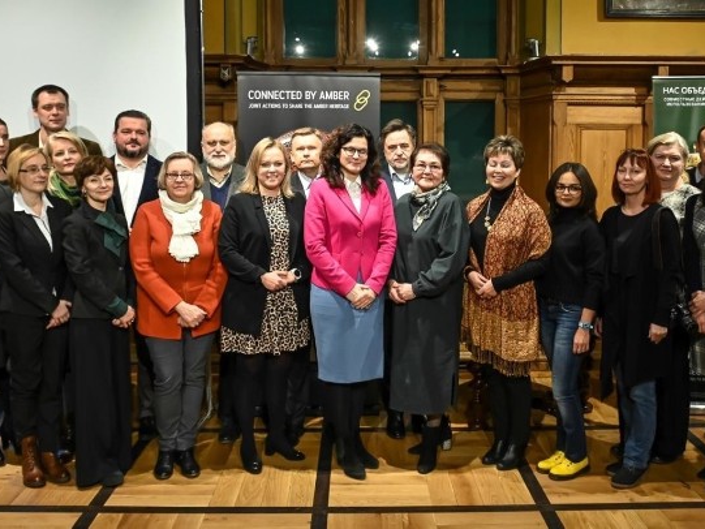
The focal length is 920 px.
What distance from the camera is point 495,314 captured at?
356cm

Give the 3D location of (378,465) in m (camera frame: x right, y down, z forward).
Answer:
(0.11, 0.83, 3.78)

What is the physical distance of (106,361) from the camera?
3483mm

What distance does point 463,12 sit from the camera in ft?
26.1

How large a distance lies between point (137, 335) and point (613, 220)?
6.74 ft

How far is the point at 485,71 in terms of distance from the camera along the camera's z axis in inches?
307

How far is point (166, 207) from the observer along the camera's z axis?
3522 mm

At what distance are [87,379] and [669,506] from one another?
219 centimetres

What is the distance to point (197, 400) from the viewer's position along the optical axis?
369 centimetres

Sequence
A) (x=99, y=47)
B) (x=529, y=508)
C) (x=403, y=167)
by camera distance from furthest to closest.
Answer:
(x=99, y=47) → (x=403, y=167) → (x=529, y=508)

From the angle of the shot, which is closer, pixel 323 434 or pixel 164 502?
pixel 164 502

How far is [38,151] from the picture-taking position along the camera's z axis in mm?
3441

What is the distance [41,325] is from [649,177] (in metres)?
2.34

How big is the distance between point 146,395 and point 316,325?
1.13 metres

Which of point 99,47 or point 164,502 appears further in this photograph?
point 99,47

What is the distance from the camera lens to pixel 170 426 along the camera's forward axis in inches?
145

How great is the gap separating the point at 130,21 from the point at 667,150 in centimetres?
282

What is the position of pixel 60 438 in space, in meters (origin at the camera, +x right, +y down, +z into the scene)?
(-1.17, 0.70, 3.71)

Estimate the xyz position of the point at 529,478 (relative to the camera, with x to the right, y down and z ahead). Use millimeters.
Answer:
(704, 851, 3636)

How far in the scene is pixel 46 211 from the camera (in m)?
3.50

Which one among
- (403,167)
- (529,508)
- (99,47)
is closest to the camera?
(529,508)

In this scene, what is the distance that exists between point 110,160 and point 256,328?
853 mm
